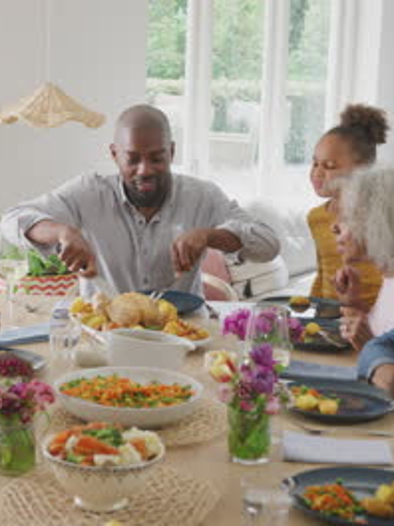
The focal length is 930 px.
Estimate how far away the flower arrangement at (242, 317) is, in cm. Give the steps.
Endpoints: (222, 323), (304, 325)
True size ~ 19.1 cm
Apparent size = sqrt((304 - 222)**2 + (325 - 323)**2) = 82 px
Depth = focal length * true size / apparent size = 930 * 19.1 / 82 = 216.6 cm
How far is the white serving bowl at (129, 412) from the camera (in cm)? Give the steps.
Endpoints: (53, 386), (202, 401)
True size ~ 28.1 cm
Apparent size = sqrt((202 - 53)**2 + (401 - 386)**2) = 150 px
Depth = focal length * true size / apparent size = 930 * 28.1 / 150 = 174.2 cm
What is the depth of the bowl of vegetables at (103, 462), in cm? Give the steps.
Endpoints: (41, 451), (164, 451)
True size ~ 18.9 cm
Apparent size = 164 - 41 = 123 px
Depth = focal length * true size / apparent size = 930 * 18.9 / 123 = 142.9 cm
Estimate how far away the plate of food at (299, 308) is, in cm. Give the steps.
Endpoints: (259, 301), (339, 304)
True size ~ 23.7 cm
Apparent size = sqrt((339 - 259)**2 + (304 - 301)**2) = 80 px
Depth = focal length * true size / apparent size = 930 * 23.7 / 80 = 275.5 cm
